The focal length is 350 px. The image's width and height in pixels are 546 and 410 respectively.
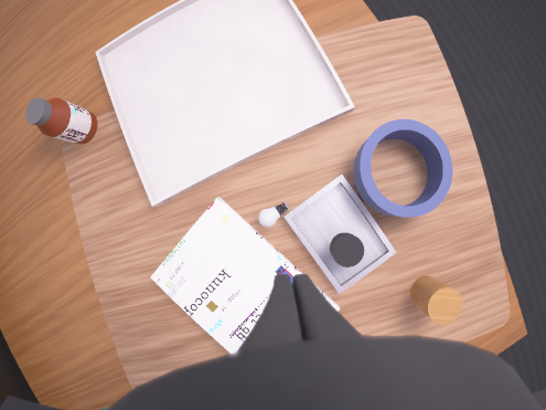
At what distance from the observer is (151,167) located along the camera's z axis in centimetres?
39.8

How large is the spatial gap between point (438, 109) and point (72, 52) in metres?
0.497

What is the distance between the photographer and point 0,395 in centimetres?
37.3

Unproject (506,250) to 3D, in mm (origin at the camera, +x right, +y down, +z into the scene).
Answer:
(915, 166, 1150)

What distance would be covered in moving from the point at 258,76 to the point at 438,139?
210mm

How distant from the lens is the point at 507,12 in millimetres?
1151

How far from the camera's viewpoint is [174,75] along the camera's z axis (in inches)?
15.61

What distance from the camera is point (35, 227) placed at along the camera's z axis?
419mm

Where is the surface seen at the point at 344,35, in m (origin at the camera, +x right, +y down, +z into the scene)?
(0.086, -0.202, 0.380)

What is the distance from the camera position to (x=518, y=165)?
3.768 ft

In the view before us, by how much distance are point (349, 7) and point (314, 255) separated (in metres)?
0.303

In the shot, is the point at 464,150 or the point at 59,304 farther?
the point at 59,304

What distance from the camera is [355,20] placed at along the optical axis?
37.9 cm

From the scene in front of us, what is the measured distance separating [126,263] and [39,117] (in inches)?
8.02

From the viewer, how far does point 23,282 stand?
16.58 inches
